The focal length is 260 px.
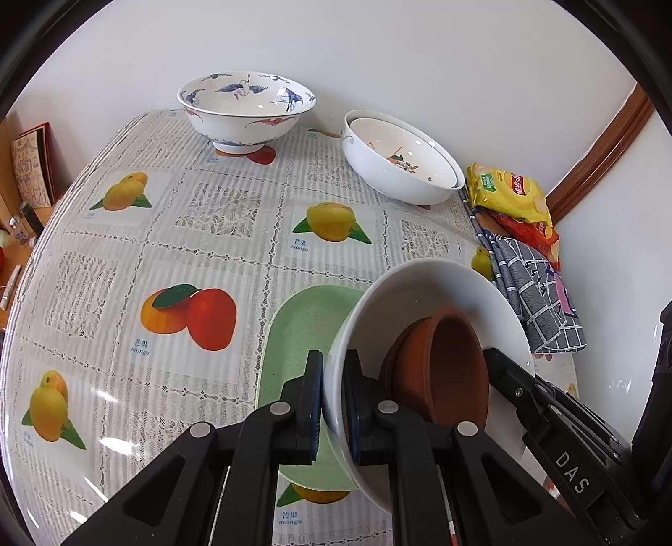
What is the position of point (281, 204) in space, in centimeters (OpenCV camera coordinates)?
(-5.5, -9.6, 26.7)

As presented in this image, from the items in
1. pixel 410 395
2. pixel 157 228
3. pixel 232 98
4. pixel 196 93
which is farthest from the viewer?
pixel 232 98

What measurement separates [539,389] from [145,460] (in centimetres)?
25.3

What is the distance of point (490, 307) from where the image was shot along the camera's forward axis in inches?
5.04

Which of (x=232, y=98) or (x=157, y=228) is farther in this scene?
(x=232, y=98)

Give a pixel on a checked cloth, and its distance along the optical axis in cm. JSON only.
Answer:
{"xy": [534, 303], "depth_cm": 27.9}

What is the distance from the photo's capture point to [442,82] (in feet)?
0.996

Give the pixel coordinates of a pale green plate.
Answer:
[303, 332]

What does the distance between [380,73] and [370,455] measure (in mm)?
473

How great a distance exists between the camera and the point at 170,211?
0.716 feet

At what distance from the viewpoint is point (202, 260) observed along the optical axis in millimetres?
208

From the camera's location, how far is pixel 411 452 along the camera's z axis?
0.187ft

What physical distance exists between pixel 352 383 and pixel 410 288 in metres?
0.057

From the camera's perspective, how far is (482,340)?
13.6 centimetres

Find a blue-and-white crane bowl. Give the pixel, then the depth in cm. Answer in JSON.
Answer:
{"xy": [246, 109], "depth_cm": 30.6}

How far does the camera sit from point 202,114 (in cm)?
19.8

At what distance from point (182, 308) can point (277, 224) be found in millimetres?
124

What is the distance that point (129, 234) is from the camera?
0.191m

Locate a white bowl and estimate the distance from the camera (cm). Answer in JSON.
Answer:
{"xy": [420, 290], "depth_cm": 12.4}

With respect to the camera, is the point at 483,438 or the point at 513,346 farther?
the point at 513,346

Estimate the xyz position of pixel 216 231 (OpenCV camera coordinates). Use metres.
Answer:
(-0.111, -0.058, 0.226)
